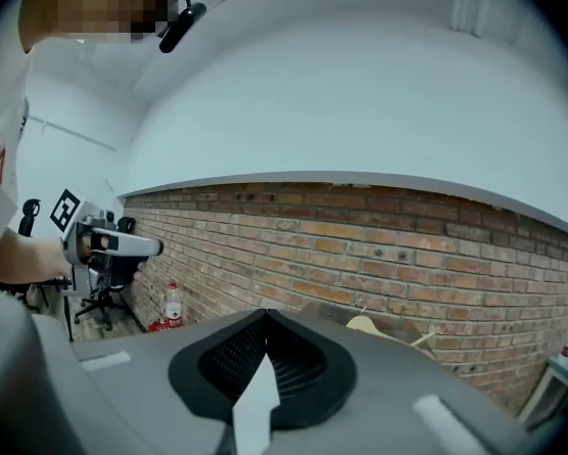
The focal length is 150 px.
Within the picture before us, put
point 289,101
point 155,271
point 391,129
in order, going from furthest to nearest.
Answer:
point 155,271, point 289,101, point 391,129

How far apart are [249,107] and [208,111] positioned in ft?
1.21

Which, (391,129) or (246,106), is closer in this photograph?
(391,129)

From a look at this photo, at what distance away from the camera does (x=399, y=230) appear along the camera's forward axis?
47.9cm

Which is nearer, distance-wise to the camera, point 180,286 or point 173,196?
point 180,286

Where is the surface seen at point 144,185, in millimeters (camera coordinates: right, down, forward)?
(-1201, -383, 1022)

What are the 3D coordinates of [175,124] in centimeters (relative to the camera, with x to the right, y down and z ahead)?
(-88.5, -87.9, 97.6)

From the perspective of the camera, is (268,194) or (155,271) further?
(155,271)

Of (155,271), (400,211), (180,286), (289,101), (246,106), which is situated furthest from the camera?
(155,271)

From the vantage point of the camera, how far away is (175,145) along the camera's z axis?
886mm

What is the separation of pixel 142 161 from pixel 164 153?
623mm

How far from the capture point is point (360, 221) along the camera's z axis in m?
0.54

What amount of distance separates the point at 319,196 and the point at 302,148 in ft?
0.64

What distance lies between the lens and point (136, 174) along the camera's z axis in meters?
1.21

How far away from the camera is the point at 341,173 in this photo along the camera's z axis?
463 millimetres

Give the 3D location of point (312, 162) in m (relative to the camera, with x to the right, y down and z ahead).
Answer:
(0.094, -0.215, 0.488)

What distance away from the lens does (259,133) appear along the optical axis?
1.941 ft

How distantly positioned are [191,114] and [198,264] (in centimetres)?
108.6

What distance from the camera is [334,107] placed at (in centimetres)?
48.6

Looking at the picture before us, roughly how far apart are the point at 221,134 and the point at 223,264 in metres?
0.67

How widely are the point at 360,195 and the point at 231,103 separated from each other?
0.83 m

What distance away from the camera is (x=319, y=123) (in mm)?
500

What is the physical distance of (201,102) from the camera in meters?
0.86
